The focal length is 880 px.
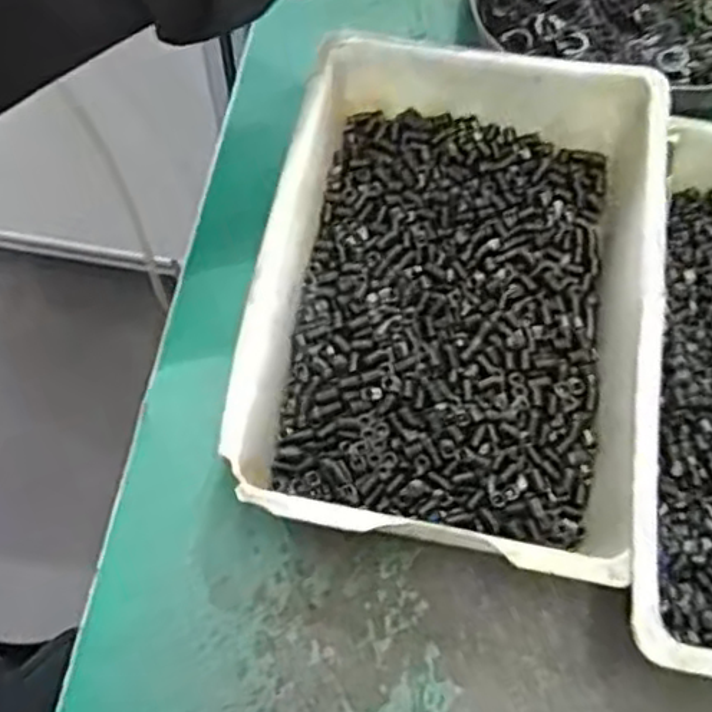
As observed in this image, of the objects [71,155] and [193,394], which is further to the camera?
[71,155]

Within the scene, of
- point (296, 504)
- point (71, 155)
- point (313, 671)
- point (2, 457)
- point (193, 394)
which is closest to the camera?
point (296, 504)

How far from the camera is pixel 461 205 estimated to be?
1.194 feet

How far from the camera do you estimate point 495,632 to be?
12.39 inches

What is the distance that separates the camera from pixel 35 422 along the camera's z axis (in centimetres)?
113.3

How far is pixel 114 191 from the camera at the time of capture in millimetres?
1043

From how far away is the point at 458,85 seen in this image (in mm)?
368

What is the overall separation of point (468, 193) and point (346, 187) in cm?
5.2

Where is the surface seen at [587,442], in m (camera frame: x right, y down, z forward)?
(0.084, 0.031, 0.319)

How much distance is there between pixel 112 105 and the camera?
3.182ft

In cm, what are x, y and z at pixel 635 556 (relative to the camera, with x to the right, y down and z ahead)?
(8.6, 6.2, 27.2)

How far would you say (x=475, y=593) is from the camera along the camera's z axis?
0.320m

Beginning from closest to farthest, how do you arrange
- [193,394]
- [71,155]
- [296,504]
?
[296,504] → [193,394] → [71,155]

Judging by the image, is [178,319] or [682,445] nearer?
[682,445]

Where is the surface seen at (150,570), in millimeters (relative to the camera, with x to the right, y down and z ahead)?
(-76, 79, 323)

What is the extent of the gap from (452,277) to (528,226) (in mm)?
47

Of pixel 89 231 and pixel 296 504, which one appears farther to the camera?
pixel 89 231

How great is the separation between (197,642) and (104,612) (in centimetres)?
3.6

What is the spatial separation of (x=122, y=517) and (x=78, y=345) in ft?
2.849

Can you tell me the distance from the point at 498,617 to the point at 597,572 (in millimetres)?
56

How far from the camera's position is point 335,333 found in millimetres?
332

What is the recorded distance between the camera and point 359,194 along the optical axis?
0.358 m

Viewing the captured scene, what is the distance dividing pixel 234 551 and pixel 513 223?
0.574 ft
